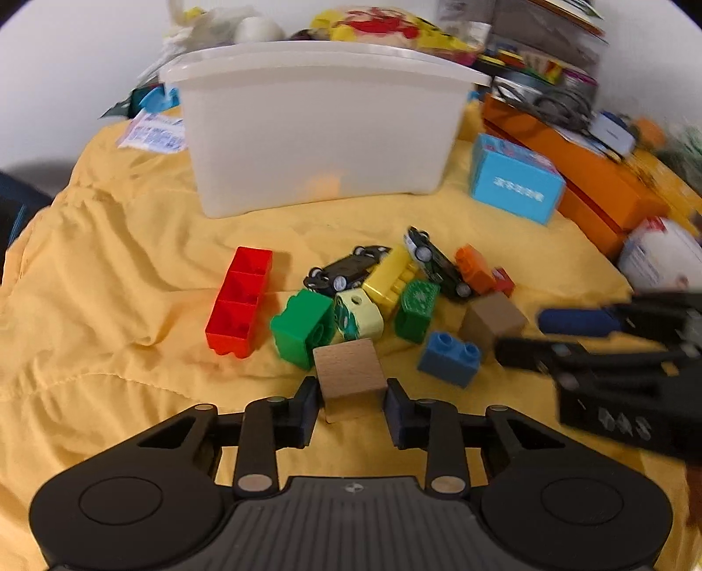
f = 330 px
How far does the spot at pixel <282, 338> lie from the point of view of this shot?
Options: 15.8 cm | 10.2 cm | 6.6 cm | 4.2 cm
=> 15.8 cm
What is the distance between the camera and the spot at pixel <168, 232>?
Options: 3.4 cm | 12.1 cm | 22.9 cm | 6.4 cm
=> 22.9 cm
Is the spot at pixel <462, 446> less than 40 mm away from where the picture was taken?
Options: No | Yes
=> No
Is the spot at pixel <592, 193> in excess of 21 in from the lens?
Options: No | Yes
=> No
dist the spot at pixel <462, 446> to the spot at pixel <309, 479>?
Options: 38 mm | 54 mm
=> 38 mm
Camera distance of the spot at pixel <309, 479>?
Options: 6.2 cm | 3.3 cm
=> 6.2 cm
